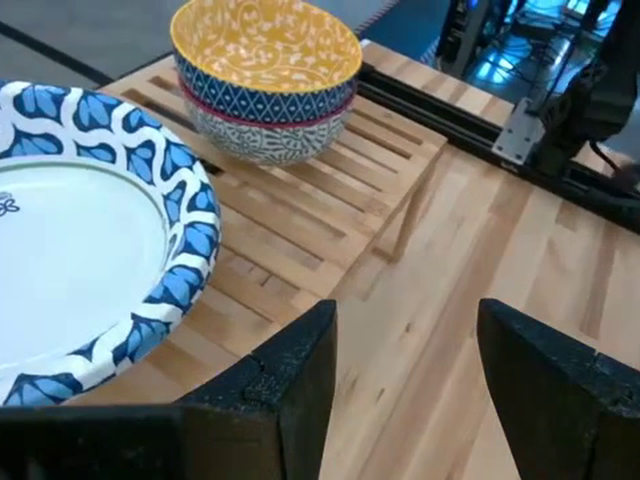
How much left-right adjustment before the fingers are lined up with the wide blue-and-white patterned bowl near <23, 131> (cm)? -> Left by 20.1 cm.
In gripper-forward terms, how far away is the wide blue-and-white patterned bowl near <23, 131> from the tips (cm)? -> About 14.5 cm.
